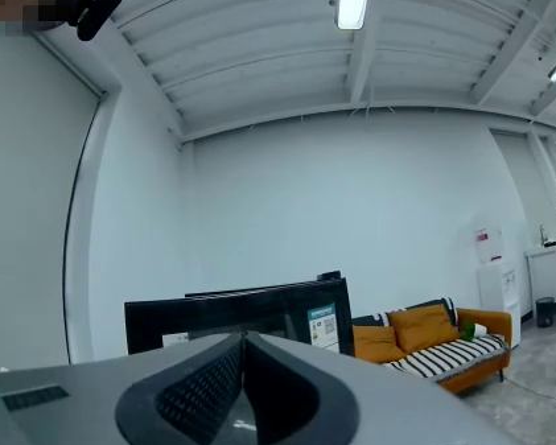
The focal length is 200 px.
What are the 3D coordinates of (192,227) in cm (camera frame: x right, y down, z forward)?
(-87.8, 4.8, 191.7)

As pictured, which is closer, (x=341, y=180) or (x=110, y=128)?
(x=110, y=128)

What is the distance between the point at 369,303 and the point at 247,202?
4.817 ft

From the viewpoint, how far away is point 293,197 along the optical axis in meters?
1.936

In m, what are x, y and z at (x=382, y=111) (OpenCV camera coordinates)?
(1.272, -1.330, 2.152)

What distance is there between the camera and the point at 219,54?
1.447 meters

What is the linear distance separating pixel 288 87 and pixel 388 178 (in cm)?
140.3

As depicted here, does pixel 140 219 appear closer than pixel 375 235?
Yes

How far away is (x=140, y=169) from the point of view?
1.323m

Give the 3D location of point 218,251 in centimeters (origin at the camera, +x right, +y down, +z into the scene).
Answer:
(-57.1, 27.9, 184.2)

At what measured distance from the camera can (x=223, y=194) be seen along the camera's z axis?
2000 mm

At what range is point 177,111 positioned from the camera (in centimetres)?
191.0

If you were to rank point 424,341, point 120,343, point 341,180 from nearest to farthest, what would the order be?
point 120,343, point 424,341, point 341,180

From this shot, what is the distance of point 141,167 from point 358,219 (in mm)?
1932

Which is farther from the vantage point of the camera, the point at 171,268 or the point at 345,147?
the point at 345,147

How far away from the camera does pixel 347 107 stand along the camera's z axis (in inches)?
80.33

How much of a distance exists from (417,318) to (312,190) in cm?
143.6

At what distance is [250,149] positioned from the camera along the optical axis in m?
2.124

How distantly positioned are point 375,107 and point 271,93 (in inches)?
49.60

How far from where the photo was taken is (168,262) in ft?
4.905

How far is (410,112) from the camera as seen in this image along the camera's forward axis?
2131 millimetres

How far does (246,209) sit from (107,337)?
5.039 feet

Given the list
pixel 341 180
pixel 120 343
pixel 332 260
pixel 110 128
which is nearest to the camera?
pixel 120 343
